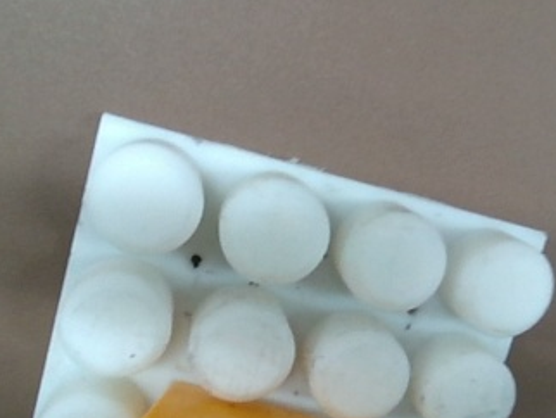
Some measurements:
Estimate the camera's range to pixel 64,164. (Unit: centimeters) About 17.7 centimeters from the camera.
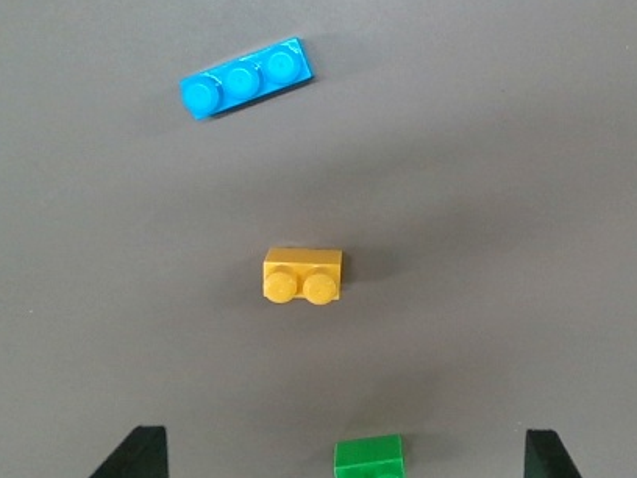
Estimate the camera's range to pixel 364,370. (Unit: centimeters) About 56.4 centimeters from the camera.
